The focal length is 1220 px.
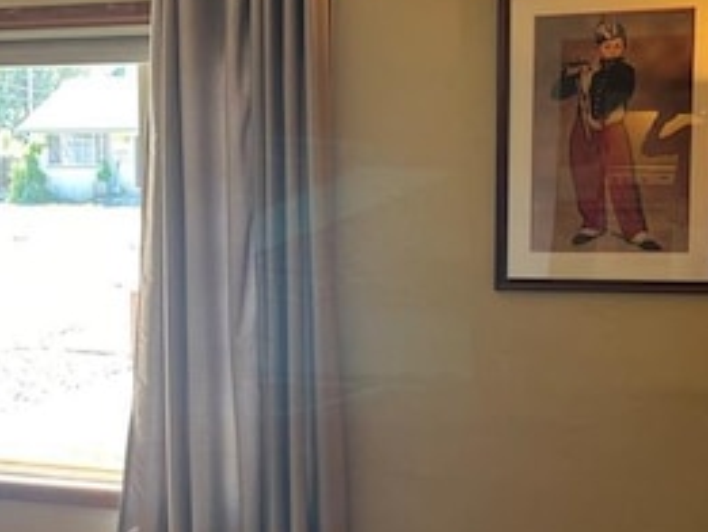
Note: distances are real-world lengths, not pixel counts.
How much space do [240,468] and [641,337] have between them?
4.00 ft

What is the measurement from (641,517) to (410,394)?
0.73 metres

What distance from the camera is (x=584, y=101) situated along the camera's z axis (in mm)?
3485

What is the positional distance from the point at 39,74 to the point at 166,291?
90 cm

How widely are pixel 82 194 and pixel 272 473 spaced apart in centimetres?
113

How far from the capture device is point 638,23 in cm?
344

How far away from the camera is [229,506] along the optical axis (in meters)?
3.72

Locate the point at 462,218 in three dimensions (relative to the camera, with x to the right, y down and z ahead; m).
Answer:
(0.31, -0.14, 3.61)

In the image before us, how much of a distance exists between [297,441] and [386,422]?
0.94 ft

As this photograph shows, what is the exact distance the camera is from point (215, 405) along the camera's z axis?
12.1 ft

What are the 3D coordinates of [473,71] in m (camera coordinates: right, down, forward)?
(0.33, -0.55, 3.58)

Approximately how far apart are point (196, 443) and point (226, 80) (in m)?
1.10

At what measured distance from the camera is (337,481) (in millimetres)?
3657

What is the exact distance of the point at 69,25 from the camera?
3.81 m

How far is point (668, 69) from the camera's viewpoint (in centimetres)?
343

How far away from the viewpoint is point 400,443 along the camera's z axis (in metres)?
3.70

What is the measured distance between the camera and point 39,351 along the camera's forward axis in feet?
13.4

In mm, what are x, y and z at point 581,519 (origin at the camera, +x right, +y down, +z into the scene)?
(650, 736, 3621)
